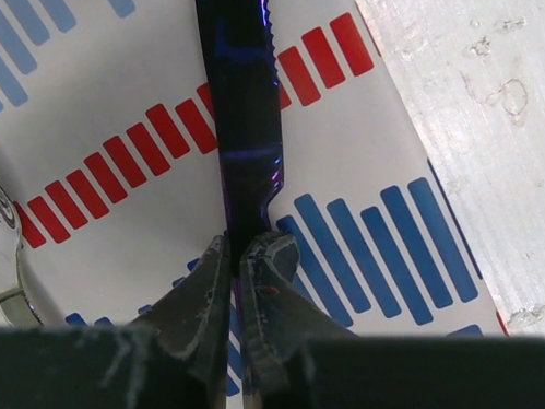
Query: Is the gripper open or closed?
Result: The gripper's fingers are closed together.
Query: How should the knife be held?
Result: By the handle, away from the serrated edge.
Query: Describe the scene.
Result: A dark, shiny knife with a serrated edge lies over a white mat patterned with rows of red and blue bars. Black gripper fingers are at its lower end, and a shiny metallic object is partly visible at the left edge. A worn, pale surface shows at the right.
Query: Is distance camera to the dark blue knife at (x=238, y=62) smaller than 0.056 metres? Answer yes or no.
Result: no
